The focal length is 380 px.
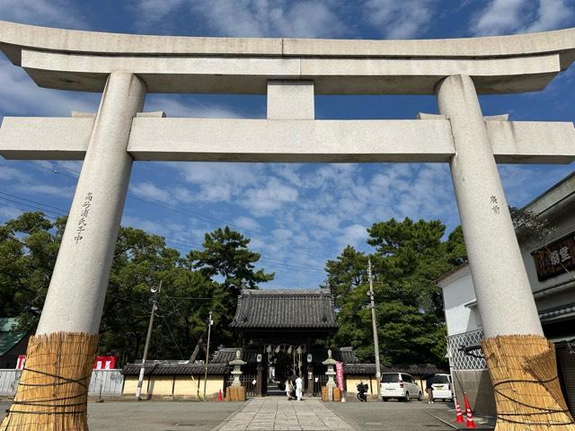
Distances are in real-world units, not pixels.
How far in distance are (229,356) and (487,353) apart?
24.5 m

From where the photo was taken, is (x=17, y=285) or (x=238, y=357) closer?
(x=238, y=357)

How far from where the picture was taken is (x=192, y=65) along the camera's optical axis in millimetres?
6121

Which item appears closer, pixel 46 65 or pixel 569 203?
pixel 46 65

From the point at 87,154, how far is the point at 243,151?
2.22 metres

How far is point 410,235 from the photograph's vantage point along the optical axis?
1409 inches

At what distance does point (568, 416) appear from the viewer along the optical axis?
14.3ft

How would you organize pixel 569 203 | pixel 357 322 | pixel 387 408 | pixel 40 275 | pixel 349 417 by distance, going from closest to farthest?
pixel 569 203
pixel 349 417
pixel 387 408
pixel 40 275
pixel 357 322

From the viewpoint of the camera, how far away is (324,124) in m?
5.80

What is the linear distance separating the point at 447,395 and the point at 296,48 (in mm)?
20008

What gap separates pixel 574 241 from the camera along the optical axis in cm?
757

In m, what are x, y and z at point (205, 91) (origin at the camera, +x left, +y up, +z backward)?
(1.42, 2.15, -6.54)

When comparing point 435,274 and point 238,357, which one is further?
point 435,274

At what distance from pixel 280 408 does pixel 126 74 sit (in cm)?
1422

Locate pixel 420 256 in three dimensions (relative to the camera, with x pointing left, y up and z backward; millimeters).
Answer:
(-11105, -3426, -31703)

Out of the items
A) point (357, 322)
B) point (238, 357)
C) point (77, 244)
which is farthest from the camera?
point (357, 322)

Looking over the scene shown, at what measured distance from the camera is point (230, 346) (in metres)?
40.2

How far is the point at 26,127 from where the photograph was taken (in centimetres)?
558

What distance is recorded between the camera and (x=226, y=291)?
1581 inches

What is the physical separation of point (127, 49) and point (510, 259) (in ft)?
21.2

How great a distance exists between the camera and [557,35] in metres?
6.05

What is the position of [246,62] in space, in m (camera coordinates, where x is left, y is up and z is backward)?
(0.67, 2.50, -6.17)

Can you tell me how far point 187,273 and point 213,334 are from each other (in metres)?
6.88
